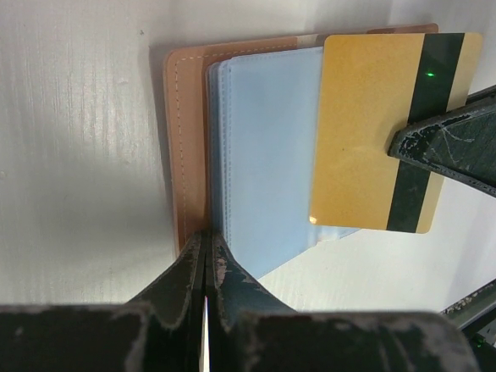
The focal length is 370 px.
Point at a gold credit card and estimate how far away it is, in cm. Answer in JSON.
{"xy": [398, 76], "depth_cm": 13.8}
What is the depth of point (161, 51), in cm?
11.6
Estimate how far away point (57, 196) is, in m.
0.114
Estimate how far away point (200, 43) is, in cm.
12.3
